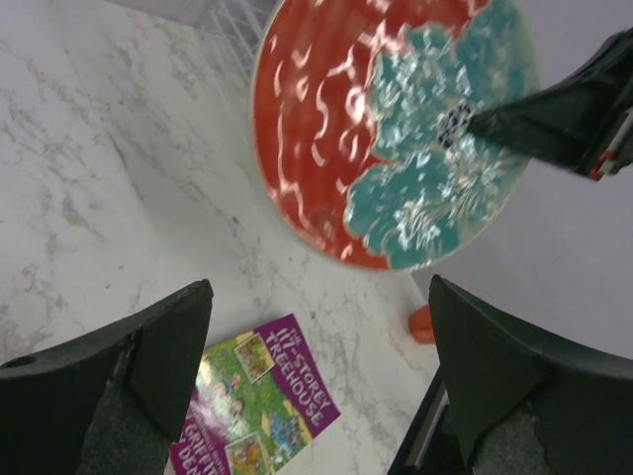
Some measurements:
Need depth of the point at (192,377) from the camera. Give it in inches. 5
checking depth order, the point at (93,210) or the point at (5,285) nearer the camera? point at (5,285)
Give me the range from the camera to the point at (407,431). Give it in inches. 23
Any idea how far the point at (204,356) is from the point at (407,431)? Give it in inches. 15
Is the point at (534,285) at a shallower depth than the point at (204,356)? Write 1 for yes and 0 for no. 0
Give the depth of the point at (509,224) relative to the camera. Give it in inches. 30
